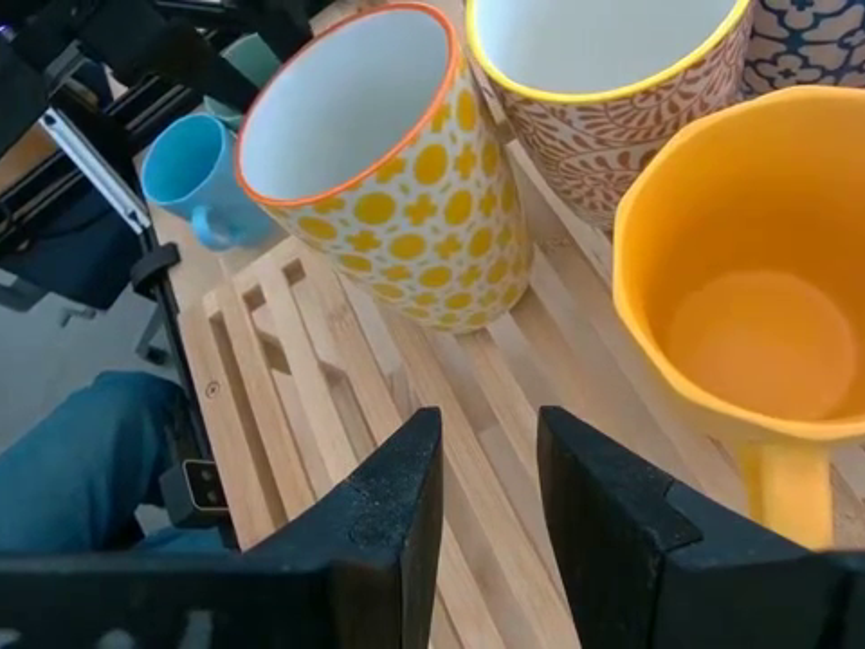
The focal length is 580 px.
> If the image is given a quarter turn counterclockwise, would the handle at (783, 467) end up above or below the blue mug at (206, 191)?
above
> In a per-half count of items, which half's total, left or right, does the handle not add to?
left
> Which would a tape measure from the camera show a smaller reading for, the handle or the blue mug at (206, 191)?
the handle
> If you nudge a selection box from the blue mug at (206, 191) to the orange mug at (819, 233) on this image using arrow keys, do you press right or left?
right
> If the orange mug at (819, 233) were moved to the opposite side of the gripper, would it then be to the right of the gripper from the camera's view?
no
> In OpenGL-style texture coordinates with v = 0 at the bottom of the image, which has the smaller v, the orange mug at (819, 233) or the handle?
the handle
